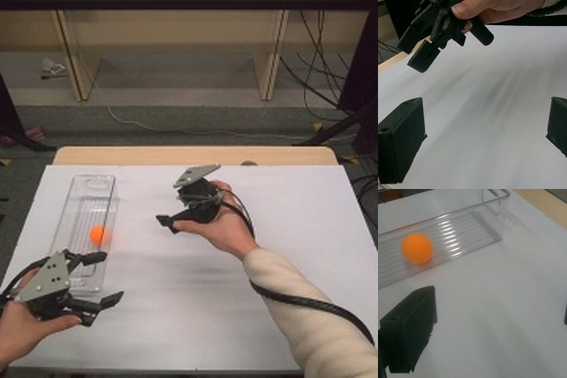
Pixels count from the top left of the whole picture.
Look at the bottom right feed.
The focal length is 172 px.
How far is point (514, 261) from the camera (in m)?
0.25
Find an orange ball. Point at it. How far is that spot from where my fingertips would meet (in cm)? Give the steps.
Where the fingertips would meet: pixel (498, 293), depth: about 11.2 cm
Orange ball: pixel (416, 248), depth: about 22.2 cm
Forward = object depth - fingertip depth = 22.2 - 11.2 = 11.0 cm
Right of the fingertips: about -9.7 cm
Down from the fingertips: about -5.2 cm
Total distance = sqrt(forward^2 + right^2 + down^2) = sqrt(11.0^2 + (-9.7)^2 + (-5.2)^2) = 15.6 cm
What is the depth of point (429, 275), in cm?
23.5
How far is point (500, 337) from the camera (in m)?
0.19
